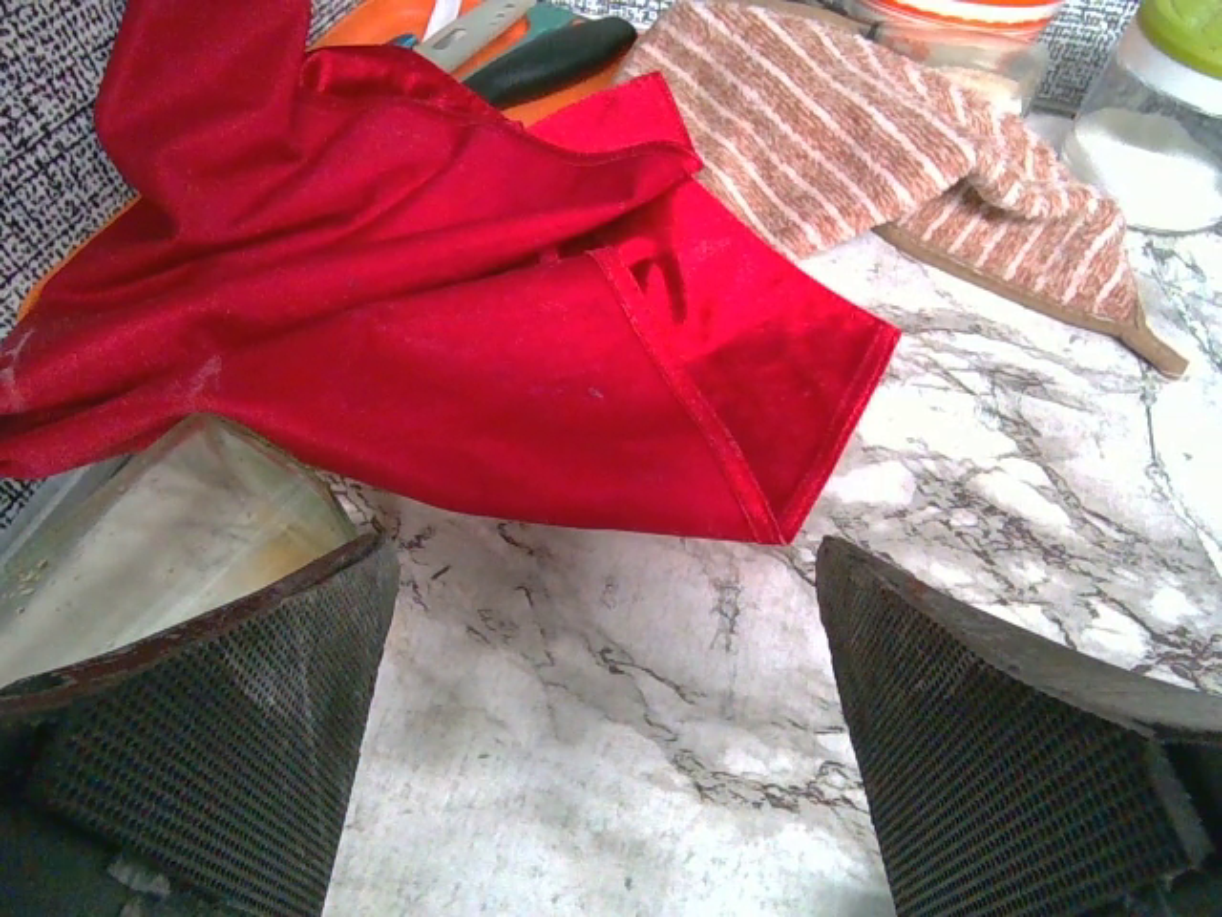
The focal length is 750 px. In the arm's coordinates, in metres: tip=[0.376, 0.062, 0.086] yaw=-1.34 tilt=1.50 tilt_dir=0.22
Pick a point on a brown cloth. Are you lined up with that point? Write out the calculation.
Brown cloth: at (829, 138)
Where the gripper would land if lowered vertically: (575, 688)
Offset right in the picture ≈ 0.099 m
Offset up in the picture ≈ 0.213 m
Picture right, in the arm's axes = (cos(yaw), sin(yaw)) = (cos(-1.34), sin(-1.34)) = (0.229, -0.973)
Picture up, in the arm's axes = (-sin(yaw), cos(yaw)) = (0.973, 0.229)
Move = offset right × picture right + offset up × picture up = 0.099 × (0.229, -0.973) + 0.213 × (0.973, 0.229) = (0.230, -0.048) m
Target = tip + move = (0.376, 0.062) + (0.230, -0.048) = (0.606, 0.014) m
Distance to move = √(0.230² + (-0.048)²) = 0.235 m
Lined up (within 0.02 m)? 0.235 ≥ 0.02, so no
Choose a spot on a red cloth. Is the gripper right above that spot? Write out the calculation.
Red cloth: at (478, 314)
Where the gripper would land if lowered vertically: (575, 688)
Offset right in the picture ≈ -0.033 m
Offset up in the picture ≈ 0.097 m
Picture right, in the arm's axes = (cos(yaw), sin(yaw)) = (cos(-1.34), sin(-1.34)) = (0.229, -0.973)
Picture up, in the arm's axes = (-sin(yaw), cos(yaw)) = (0.973, 0.229)
Move = offset right × picture right + offset up × picture up = -0.033 × (0.229, -0.973) + 0.097 × (0.973, 0.229) = (0.087, 0.054) m
Target = tip + move = (0.376, 0.062) + (0.087, 0.054) = (0.463, 0.116) m
Distance to move = √(0.087² + 0.054²) = 0.102 m
Lined up (within 0.02 m)? 0.102 ≥ 0.02, so no
